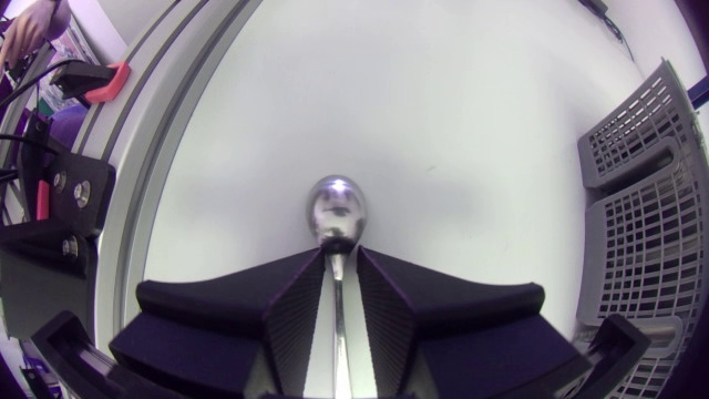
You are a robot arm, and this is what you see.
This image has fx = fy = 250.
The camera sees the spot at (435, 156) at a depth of 0.132 meters.
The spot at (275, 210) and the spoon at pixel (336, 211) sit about 0.034 meters from each other.
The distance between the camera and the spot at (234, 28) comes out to 0.157 meters.
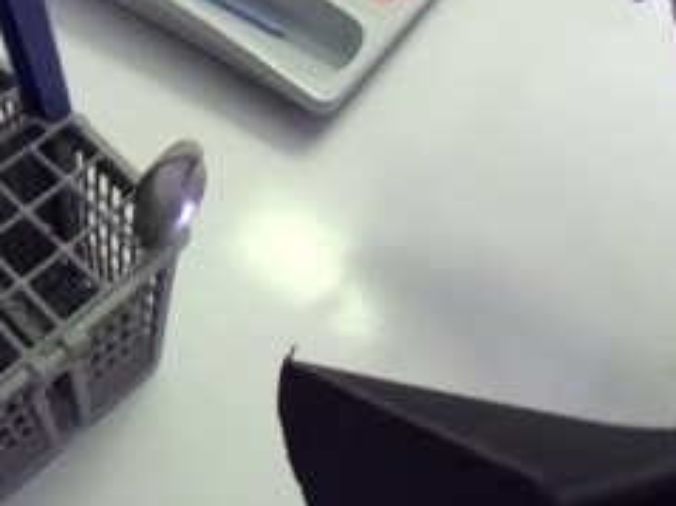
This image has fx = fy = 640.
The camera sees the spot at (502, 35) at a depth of 0.497 meters.
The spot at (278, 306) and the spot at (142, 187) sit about 0.153 meters from each other.
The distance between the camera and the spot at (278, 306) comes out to 0.323 meters.
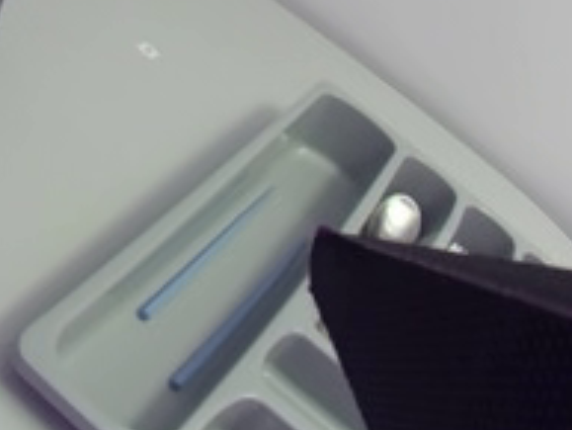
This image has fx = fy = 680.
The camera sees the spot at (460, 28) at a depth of 0.720 meters.
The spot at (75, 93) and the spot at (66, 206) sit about 0.114 meters from each other.
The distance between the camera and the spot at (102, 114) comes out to 0.468 meters.
